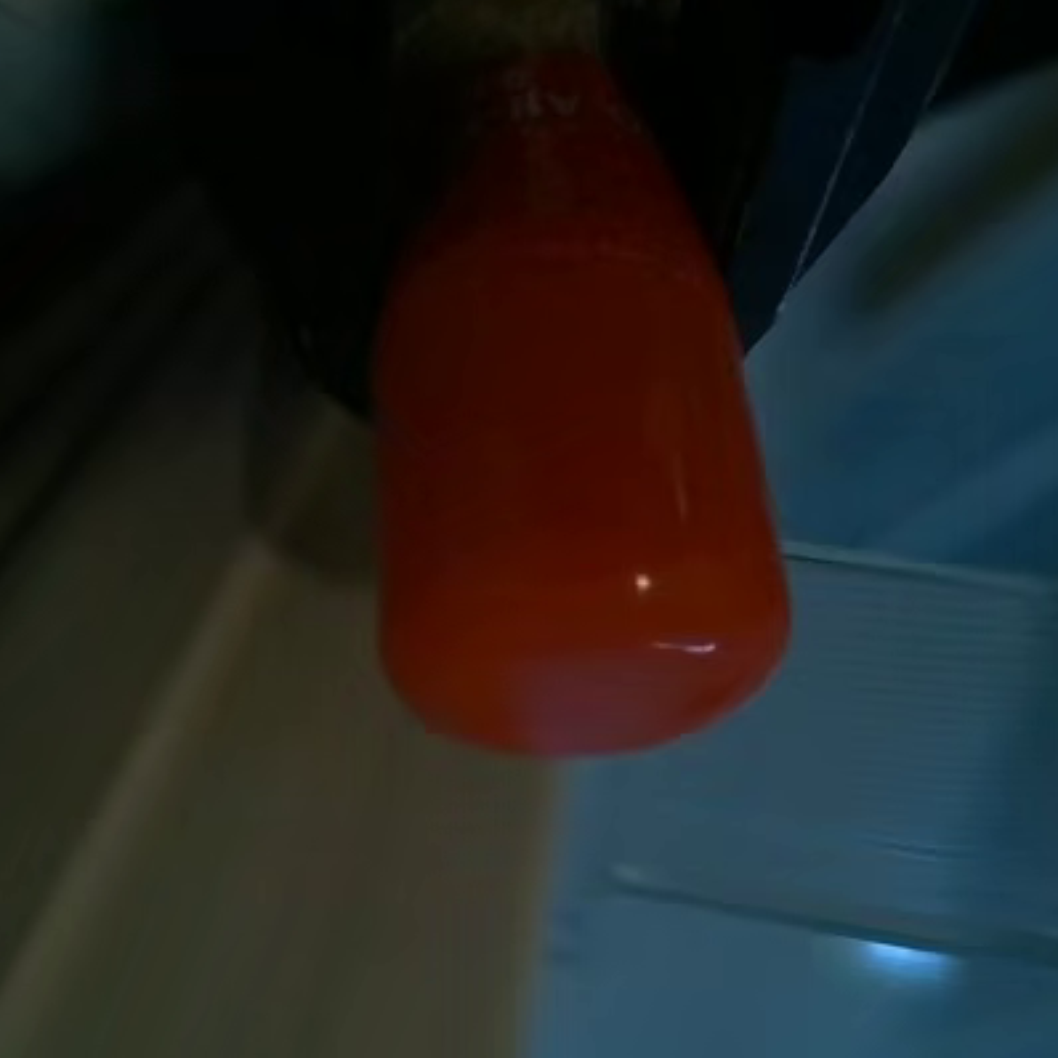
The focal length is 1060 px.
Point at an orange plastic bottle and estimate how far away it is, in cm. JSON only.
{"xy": [575, 532], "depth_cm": 5.8}
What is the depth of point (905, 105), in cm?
6.9
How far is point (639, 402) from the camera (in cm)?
6.0
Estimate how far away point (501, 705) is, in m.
0.06
